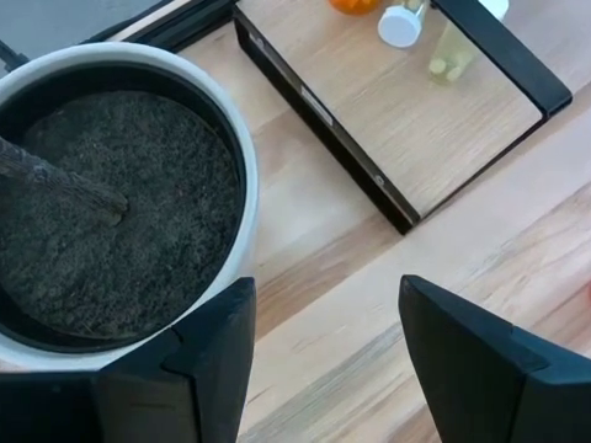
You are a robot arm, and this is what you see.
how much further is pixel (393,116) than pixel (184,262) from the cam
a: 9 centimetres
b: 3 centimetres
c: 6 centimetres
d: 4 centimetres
a: 9 centimetres
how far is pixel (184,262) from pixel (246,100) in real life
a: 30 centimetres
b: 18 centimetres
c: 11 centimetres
b: 18 centimetres
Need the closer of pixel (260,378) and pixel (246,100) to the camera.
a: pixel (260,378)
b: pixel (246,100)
a: pixel (260,378)
